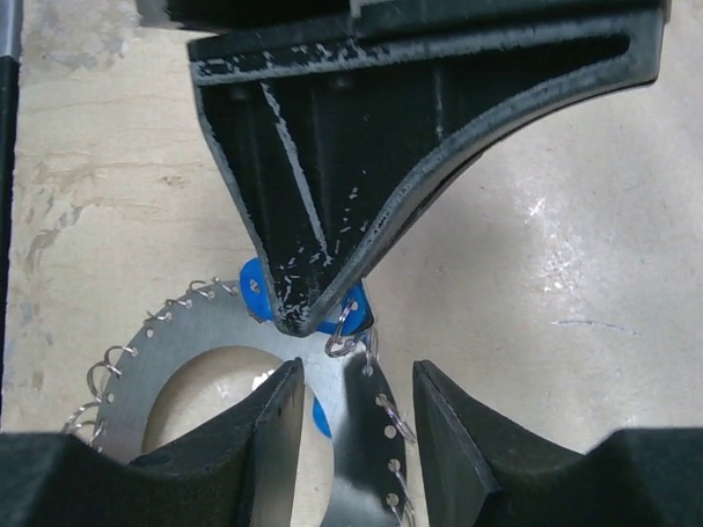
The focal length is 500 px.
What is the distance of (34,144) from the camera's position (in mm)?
293

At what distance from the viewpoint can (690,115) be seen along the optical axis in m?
0.238

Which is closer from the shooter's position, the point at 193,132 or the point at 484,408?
the point at 484,408

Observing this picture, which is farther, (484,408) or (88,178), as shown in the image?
(88,178)

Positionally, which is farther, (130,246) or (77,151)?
(77,151)

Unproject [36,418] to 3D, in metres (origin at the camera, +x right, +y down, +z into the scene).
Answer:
(-0.146, 0.072, 0.233)

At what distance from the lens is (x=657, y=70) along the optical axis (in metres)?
0.076

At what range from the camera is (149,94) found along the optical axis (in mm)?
293

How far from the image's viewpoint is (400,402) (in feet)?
0.694

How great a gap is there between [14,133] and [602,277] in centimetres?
33.0

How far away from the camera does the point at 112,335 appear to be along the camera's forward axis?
243mm

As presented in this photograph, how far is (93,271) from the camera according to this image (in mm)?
257

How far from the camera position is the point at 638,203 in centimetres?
22.7

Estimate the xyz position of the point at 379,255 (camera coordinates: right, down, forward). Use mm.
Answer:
(7, -2, 133)

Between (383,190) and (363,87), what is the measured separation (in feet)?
0.078

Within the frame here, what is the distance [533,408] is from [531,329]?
3.3 cm

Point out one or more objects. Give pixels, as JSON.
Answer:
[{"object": "keyring", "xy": [200, 342]}]

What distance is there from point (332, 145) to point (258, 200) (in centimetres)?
3.0
